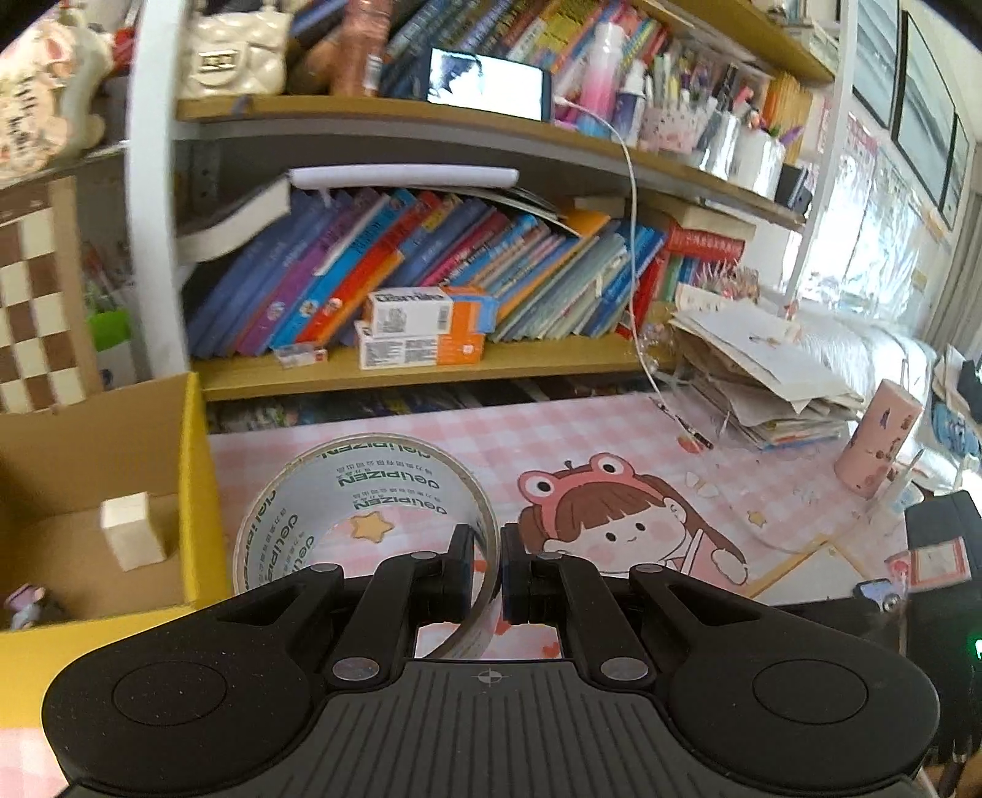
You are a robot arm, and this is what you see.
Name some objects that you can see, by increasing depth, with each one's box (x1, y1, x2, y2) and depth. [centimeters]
1. white cube: [101, 492, 166, 571]; 24.6 cm
2. book: [177, 177, 290, 263]; 35.9 cm
3. smartphone: [412, 48, 553, 122]; 37.4 cm
4. pink bottle: [577, 23, 626, 139]; 41.6 cm
5. book: [191, 193, 326, 359]; 43.5 cm
6. book: [187, 192, 315, 354]; 43.5 cm
7. book: [214, 201, 336, 357]; 44.2 cm
8. book: [270, 190, 414, 349]; 45.6 cm
9. book: [237, 188, 379, 355]; 46.2 cm
10. book: [297, 192, 440, 346]; 48.6 cm
11. paper stack: [671, 287, 864, 449]; 48.7 cm
12. book: [420, 209, 509, 287]; 51.0 cm
13. book: [392, 199, 487, 286]; 51.1 cm
14. orange and white box: [355, 320, 485, 370]; 52.7 cm
15. book: [499, 209, 609, 319]; 56.9 cm

